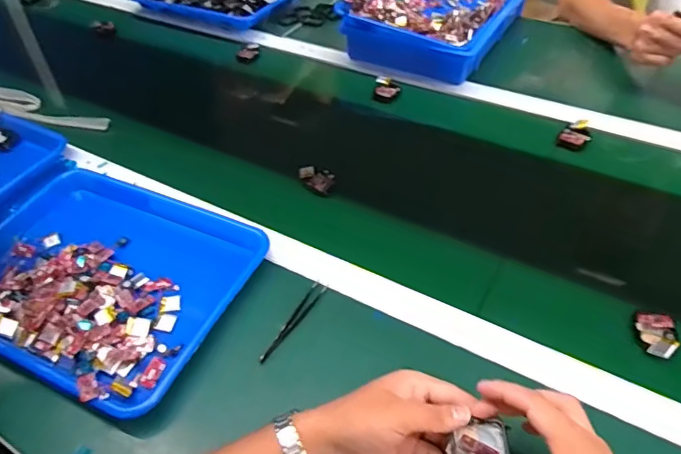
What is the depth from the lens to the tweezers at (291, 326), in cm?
55.5
